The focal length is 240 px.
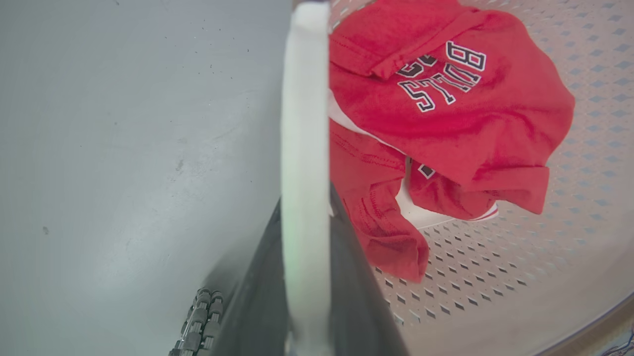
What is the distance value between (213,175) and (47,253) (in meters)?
0.317

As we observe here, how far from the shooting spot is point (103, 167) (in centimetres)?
39.0

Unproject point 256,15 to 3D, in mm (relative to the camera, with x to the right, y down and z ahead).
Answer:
(-99, -261, 401)

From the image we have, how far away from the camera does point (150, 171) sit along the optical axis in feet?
1.307

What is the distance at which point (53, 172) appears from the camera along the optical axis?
377 mm

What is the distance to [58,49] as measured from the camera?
35.0cm

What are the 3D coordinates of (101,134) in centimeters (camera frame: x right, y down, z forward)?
(-34.8, -5.9, 38.2)

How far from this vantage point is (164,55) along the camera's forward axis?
38.3 centimetres

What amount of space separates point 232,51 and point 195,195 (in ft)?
0.820

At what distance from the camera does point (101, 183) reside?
391 millimetres

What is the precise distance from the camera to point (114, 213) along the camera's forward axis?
390 millimetres

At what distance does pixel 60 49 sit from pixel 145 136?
0.180 meters

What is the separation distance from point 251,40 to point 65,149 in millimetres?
353

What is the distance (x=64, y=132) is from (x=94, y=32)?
0.543 ft

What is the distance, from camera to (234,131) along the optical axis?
1.367 ft

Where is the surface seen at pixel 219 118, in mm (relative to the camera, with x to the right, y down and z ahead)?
(-165, -90, 412)

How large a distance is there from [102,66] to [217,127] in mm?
197

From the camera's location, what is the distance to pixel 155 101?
1.279 ft
